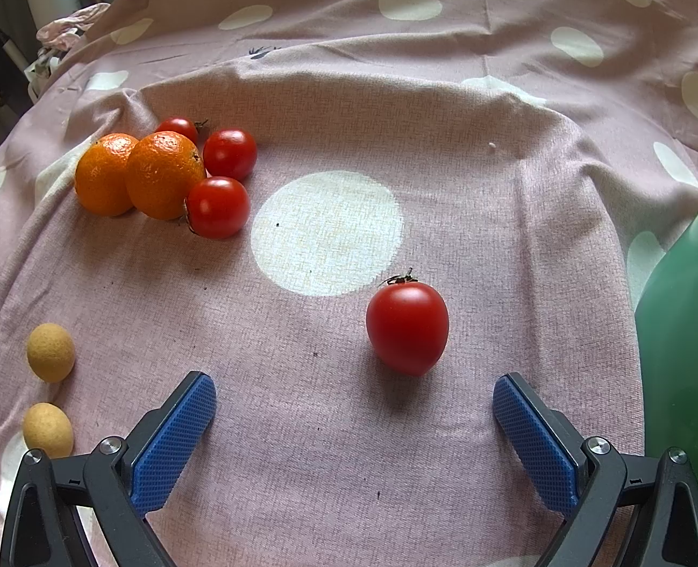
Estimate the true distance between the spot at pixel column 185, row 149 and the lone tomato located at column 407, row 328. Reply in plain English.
Roughly 4.7 inches in a straight line.

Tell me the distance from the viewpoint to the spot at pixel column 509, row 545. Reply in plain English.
3.0 inches, roughly.

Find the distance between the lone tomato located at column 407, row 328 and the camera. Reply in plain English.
Depth: 3.9 inches.

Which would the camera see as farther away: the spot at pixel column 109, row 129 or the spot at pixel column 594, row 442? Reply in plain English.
The spot at pixel column 109, row 129, by depth.

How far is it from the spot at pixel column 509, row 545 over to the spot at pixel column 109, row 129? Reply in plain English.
It's about 11.1 inches.

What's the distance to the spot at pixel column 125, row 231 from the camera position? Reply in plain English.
5.7 inches from the camera.

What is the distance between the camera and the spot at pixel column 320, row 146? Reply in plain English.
Roughly 6.5 inches from the viewpoint.

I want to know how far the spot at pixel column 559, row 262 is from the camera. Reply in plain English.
4.4 inches.

